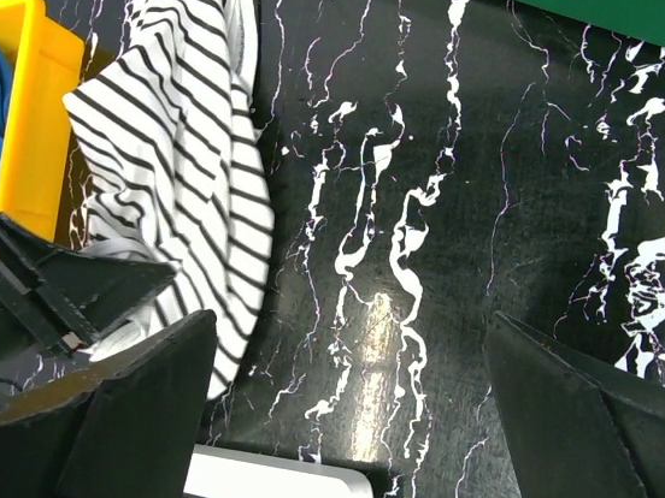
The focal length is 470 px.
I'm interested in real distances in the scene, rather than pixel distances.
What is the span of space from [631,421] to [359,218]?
0.859ft

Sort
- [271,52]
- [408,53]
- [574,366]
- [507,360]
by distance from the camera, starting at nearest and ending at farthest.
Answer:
1. [574,366]
2. [507,360]
3. [408,53]
4. [271,52]

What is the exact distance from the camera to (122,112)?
0.375 metres

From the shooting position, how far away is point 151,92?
0.375 metres

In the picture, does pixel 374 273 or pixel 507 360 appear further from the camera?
pixel 374 273

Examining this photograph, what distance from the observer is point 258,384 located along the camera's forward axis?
345mm

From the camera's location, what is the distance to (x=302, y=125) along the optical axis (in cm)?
35.5

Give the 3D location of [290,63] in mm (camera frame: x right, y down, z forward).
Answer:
(-32, -143, 368)

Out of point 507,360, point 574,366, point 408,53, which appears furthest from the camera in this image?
point 408,53

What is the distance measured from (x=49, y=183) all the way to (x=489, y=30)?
41.3 cm

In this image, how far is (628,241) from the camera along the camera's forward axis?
0.813 feet

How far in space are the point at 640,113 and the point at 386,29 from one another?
0.174m

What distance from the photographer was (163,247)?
37.2 centimetres

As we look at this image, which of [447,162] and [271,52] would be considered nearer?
[447,162]

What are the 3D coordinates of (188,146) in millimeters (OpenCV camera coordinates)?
(-113, -81, 377)

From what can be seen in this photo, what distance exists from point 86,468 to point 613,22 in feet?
1.010

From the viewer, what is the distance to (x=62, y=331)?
291mm

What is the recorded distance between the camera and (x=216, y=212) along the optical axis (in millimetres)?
352

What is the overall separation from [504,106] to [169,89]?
0.255 m

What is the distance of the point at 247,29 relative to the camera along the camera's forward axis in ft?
1.242

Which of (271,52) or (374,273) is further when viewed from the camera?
(271,52)

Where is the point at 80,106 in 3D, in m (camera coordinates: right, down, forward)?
(-0.197, -0.112, 0.377)

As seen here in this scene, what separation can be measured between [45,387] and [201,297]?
0.266 metres
